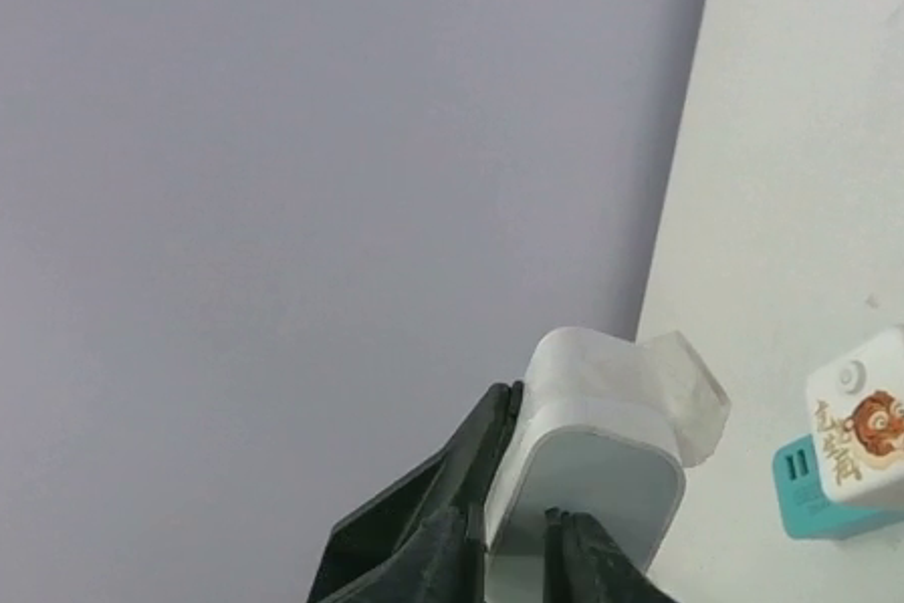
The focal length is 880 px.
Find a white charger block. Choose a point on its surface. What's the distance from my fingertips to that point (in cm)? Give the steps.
Where the fingertips would meet: at (512, 523), depth ≈ 14.9 cm
White charger block: at (622, 408), depth ≈ 14.8 cm
Ahead = object depth − fingertip depth = 14.8 − 14.9 = -0.1 cm
Right of the fingertips ≈ 1.9 cm
Down from the fingertips ≈ -2.0 cm
Total distance = √(ahead² + right² + down²) = √((-0.1)² + 1.9² + (-2.0)²) = 2.8 cm
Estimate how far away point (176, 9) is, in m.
0.51
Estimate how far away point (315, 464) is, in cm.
64.1
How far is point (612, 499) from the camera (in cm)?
14.5
